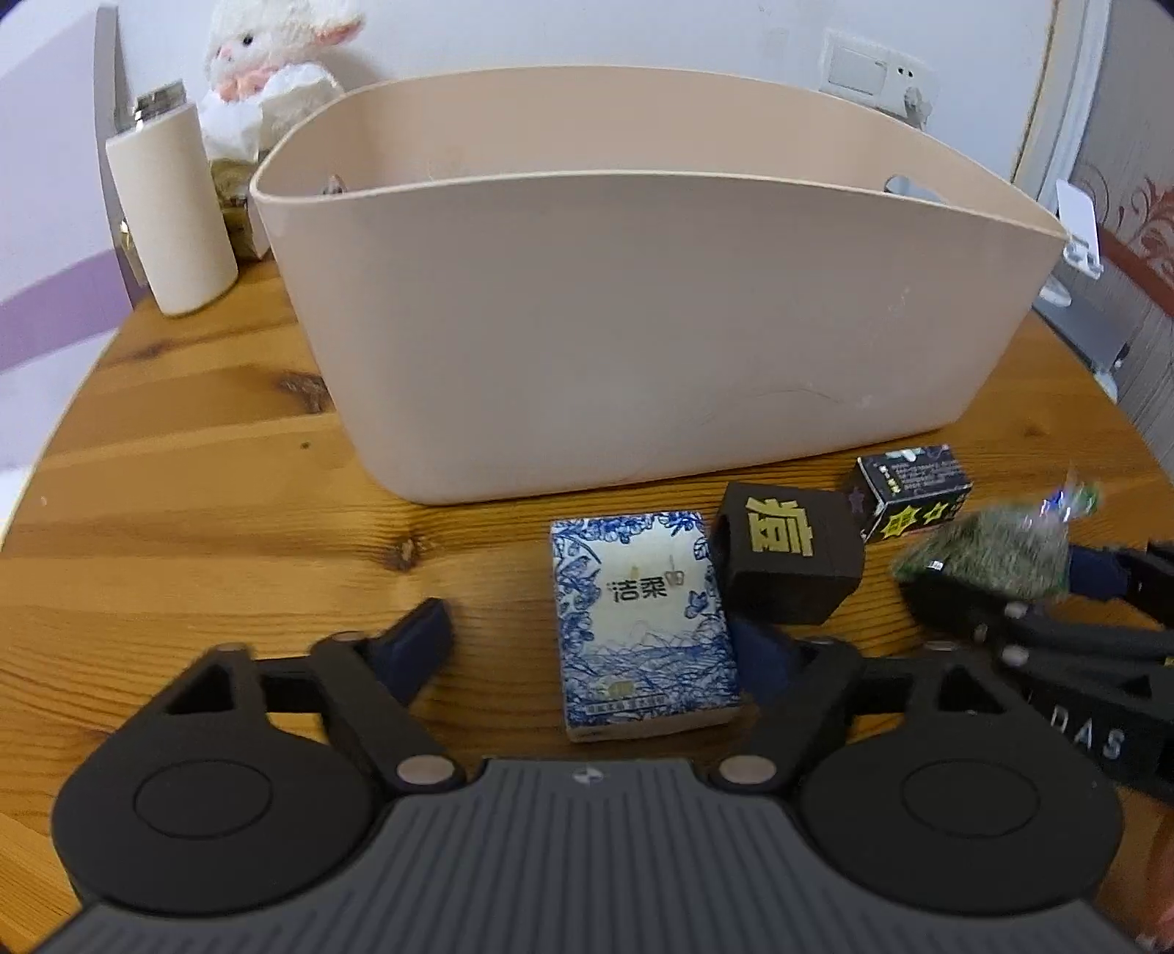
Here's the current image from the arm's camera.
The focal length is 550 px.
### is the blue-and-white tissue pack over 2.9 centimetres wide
Yes

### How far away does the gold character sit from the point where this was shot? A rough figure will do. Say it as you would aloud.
Fifteen centimetres

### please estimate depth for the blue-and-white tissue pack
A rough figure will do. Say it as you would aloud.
Fourteen centimetres

